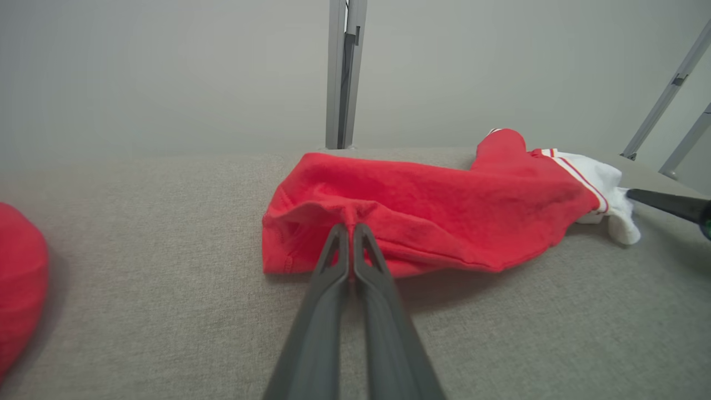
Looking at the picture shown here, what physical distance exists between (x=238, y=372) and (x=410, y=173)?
5.81 inches

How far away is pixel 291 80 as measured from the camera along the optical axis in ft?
1.866

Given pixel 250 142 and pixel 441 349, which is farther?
pixel 250 142

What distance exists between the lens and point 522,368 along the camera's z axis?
0.512 ft

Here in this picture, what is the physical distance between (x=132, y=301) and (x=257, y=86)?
51.1 cm

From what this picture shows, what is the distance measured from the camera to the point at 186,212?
0.772ft

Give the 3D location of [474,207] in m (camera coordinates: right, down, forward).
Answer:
(0.078, -0.002, 0.176)

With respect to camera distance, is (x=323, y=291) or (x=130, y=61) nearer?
(x=323, y=291)

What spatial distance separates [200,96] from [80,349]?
0.535 m

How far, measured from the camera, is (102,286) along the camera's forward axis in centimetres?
16.8

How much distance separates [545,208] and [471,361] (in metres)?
0.118

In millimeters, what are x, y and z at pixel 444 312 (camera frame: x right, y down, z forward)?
(59, 67, 178)

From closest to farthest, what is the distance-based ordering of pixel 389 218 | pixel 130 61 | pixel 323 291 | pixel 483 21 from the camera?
1. pixel 323 291
2. pixel 389 218
3. pixel 130 61
4. pixel 483 21

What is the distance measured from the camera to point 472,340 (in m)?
0.165

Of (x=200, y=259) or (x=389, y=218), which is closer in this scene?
(x=389, y=218)

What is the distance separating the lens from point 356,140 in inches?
27.48

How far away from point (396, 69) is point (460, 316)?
1.927 ft

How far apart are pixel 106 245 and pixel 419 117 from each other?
26.15 inches

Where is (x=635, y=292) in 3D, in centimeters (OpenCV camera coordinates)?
(22.8, 6.6, 20.9)

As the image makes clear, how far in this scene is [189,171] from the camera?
0.305 metres

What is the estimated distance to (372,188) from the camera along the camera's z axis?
169mm

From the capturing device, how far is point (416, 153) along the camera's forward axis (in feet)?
1.332

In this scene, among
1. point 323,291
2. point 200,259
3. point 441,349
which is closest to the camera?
point 323,291
